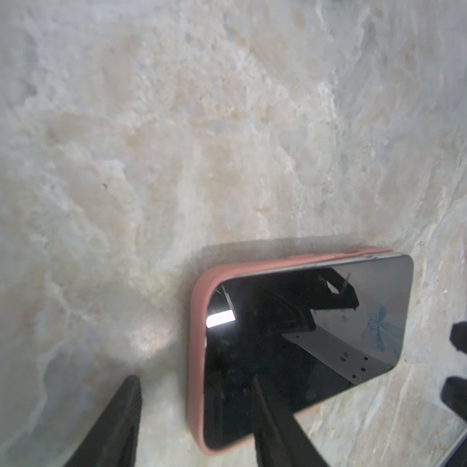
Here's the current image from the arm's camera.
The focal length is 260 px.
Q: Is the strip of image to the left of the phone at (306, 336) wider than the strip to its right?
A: Yes.
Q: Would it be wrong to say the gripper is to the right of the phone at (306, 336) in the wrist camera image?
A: Yes.
